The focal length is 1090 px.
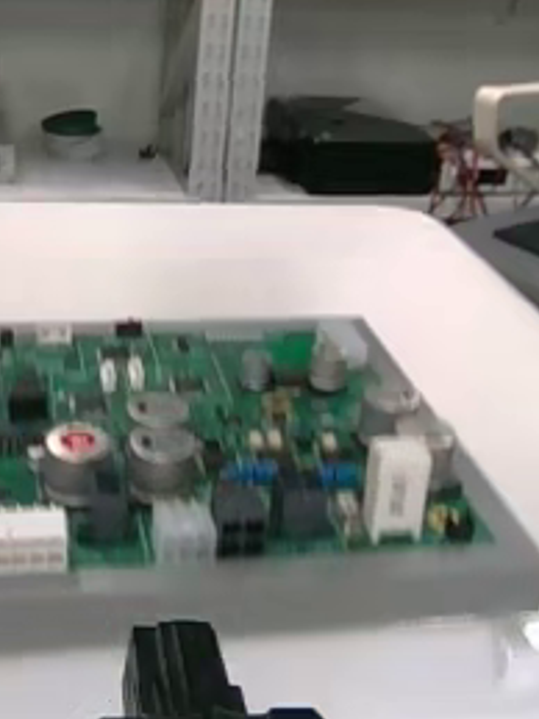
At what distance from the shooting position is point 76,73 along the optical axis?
2922 mm

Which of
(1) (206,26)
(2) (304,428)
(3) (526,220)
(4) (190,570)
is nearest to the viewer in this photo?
(4) (190,570)

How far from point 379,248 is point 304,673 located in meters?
0.698

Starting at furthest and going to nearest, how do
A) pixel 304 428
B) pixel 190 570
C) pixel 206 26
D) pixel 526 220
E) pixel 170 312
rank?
pixel 206 26 → pixel 526 220 → pixel 170 312 → pixel 304 428 → pixel 190 570

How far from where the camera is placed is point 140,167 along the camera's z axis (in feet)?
9.541

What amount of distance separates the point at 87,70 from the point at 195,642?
2.954 m

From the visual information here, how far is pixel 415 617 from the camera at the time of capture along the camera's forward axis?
0.292 metres

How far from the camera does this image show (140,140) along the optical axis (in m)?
3.039

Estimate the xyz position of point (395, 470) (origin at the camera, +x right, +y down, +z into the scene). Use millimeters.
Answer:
(33, 29, 292)

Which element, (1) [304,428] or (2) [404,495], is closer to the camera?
(2) [404,495]

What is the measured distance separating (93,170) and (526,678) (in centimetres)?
266.0

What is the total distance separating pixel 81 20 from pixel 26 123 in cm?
32.1

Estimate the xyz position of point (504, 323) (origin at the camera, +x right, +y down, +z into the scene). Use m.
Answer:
(0.178, -0.029, 0.835)

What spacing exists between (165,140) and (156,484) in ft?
8.999

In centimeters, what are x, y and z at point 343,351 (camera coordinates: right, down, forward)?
(2.5, -0.3, 37.6)

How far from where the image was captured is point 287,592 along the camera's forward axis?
28.0cm

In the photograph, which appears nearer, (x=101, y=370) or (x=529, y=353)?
(x=101, y=370)

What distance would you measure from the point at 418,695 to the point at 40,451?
127 millimetres

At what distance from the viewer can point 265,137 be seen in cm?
281.5

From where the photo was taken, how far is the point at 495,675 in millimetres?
309

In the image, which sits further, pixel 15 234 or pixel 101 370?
pixel 15 234

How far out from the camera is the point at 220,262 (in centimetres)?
89.3

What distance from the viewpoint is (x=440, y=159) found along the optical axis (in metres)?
2.875
